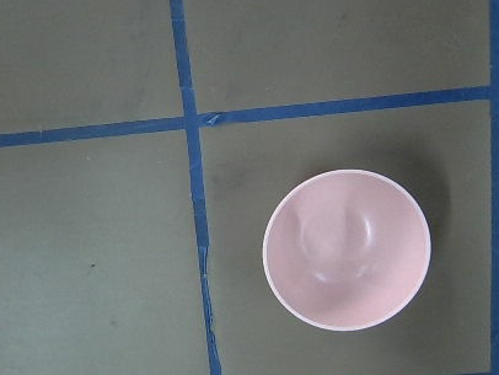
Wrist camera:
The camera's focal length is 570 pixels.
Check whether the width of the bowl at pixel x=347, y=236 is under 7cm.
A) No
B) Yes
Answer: A
